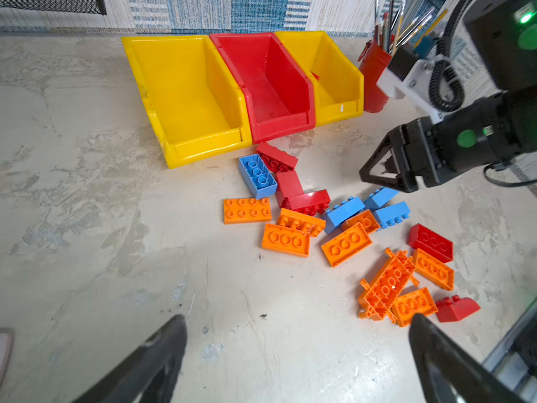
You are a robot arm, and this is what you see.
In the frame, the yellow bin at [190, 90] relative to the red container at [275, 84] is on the left.
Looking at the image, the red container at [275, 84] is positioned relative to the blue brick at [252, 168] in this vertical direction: up.
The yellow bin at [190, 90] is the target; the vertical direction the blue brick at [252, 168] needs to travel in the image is up.
